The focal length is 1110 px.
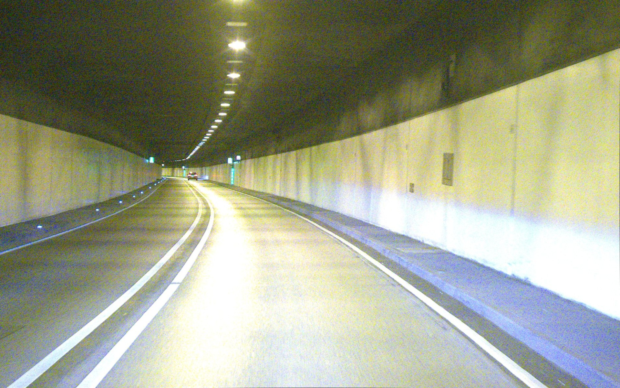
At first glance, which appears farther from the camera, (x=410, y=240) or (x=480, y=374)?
(x=410, y=240)

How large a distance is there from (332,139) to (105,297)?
3348 cm

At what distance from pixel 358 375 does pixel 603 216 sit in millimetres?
4030

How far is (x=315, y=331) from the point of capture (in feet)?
35.0

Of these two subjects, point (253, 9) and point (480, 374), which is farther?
point (253, 9)

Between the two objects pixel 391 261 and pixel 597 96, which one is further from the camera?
pixel 391 261

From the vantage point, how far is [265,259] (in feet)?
64.2

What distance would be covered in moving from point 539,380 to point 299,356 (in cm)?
207

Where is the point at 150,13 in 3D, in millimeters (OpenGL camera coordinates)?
(-3344, 3713, -23496)

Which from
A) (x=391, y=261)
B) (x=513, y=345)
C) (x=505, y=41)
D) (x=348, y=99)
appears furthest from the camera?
(x=348, y=99)

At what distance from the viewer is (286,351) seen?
954cm

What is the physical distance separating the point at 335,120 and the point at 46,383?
37073 mm

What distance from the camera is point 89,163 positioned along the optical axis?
136 feet

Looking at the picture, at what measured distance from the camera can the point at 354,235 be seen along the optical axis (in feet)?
91.4

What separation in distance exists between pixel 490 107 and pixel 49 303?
315 inches

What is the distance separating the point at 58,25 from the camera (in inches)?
1033

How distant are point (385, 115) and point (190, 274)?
608 inches

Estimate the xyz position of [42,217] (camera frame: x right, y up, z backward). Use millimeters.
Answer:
(-7480, -759, -31166)

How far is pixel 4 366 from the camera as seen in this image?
8.44 metres

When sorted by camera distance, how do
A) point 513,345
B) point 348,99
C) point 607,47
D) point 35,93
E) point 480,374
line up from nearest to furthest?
point 480,374 < point 513,345 < point 607,47 < point 35,93 < point 348,99

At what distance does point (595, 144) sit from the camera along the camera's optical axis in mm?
11739

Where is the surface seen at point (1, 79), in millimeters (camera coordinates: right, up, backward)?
(-7075, 2534, -25505)

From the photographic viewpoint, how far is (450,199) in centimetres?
2065
